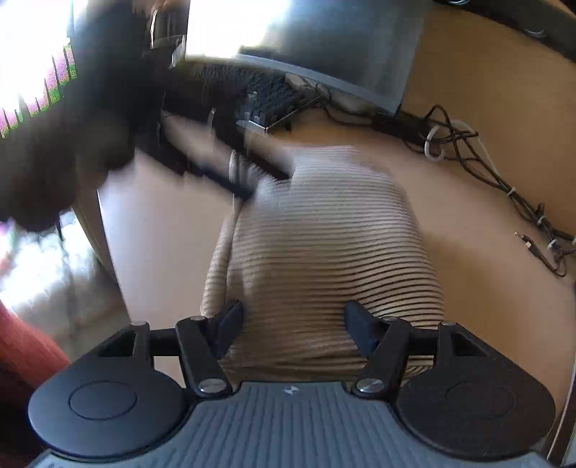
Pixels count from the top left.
From this vantage point, how far off is the shirt at (324, 245)? Give it in centimetres.
=> approx. 15.0 cm
What's the camera's distance to the spot at pixel (472, 286)? Give it in centimetres.
=> approx. 24.5 cm
How far back from the lens is the spot at pixel (343, 233)? Give it in centimetres.
=> approx. 15.4 cm
Which one is more in the foreground, the spot at pixel (139, 177) or the spot at pixel (432, 100)?
=> the spot at pixel (139, 177)
From where this photo was taken, how far away is the spot at pixel (307, 43)? Give it in centimetres.
=> approx. 35.8 cm
in the picture how much farther away the spot at pixel (435, 169) is than the spot at pixel (112, 193)
Give it in centimetres.
=> approx. 8.2 cm
What's the distance between the spot at pixel (472, 286) and the shirt at (324, 245)? Give it in centimetres.
=> approx. 20.8 cm
How long would a straight line from the spot at pixel (139, 177) to the spot at pixel (435, 169) be? Give it in centimetres.
=> approx. 46.8 cm
